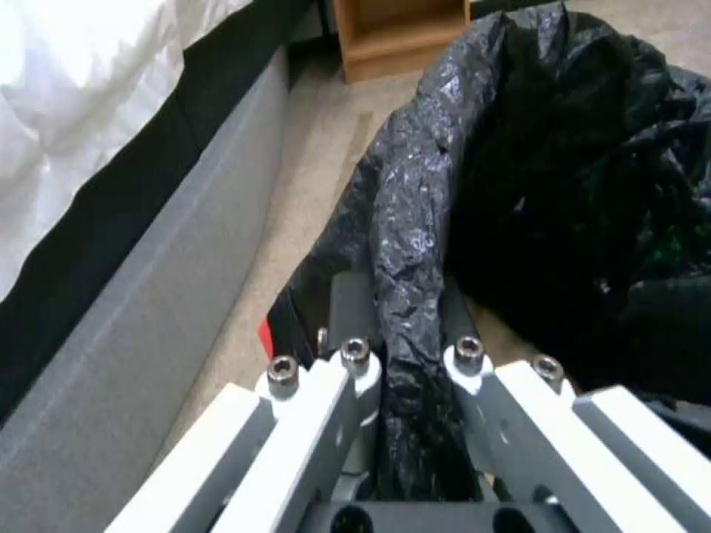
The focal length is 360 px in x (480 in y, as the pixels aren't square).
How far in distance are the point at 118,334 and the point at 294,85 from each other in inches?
40.37

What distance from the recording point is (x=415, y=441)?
0.304 ft

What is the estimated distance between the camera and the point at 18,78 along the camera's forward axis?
0.968 feet

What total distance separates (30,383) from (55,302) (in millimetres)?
62

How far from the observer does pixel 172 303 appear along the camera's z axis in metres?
0.495

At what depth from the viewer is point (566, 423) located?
0.070m

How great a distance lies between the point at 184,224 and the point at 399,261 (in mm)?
494

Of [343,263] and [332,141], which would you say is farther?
[332,141]

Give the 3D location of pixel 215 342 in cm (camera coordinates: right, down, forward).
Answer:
(-22.8, 9.4, 59.3)

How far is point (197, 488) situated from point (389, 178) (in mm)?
81

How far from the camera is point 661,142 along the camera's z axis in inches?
6.44

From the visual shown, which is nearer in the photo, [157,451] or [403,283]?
[403,283]

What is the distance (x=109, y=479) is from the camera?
1.341ft

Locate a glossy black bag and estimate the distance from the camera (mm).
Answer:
(563, 169), 175 mm

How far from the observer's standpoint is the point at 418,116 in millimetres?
123

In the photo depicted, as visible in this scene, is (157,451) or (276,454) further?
(157,451)

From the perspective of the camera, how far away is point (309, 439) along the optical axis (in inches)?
2.79

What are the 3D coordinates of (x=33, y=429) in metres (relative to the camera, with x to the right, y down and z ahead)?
(-0.300, 0.114, 0.334)
